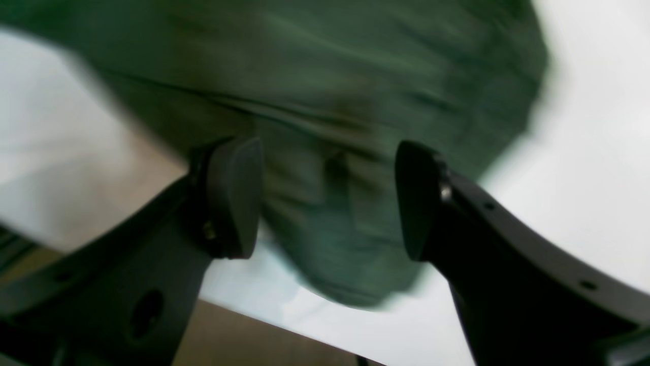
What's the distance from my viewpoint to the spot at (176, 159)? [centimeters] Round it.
About 17 cm from the camera.
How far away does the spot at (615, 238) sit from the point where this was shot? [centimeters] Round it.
About 25 cm.
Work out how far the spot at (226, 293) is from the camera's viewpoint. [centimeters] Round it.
About 21 cm.
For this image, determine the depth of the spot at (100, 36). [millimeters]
About 151 mm.
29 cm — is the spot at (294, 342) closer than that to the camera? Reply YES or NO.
YES
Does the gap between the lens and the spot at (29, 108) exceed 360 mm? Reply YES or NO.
NO
